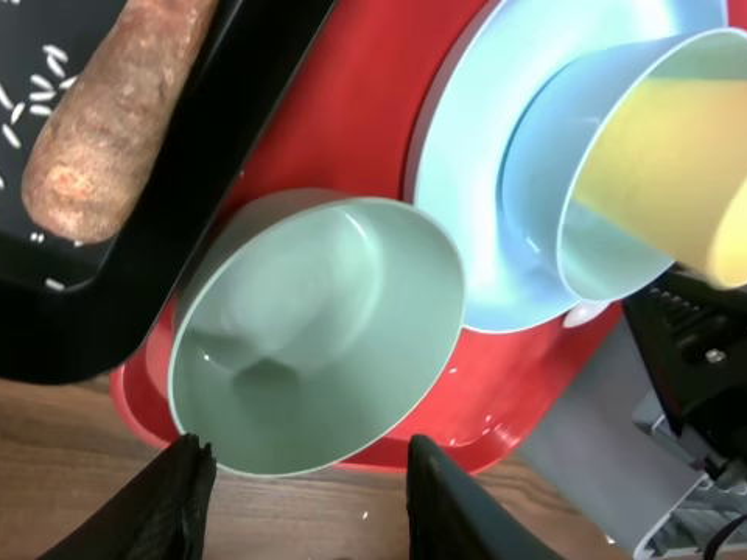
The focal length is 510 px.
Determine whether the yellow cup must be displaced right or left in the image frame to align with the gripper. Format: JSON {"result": "left"}
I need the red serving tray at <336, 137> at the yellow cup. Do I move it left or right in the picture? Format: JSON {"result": "right"}
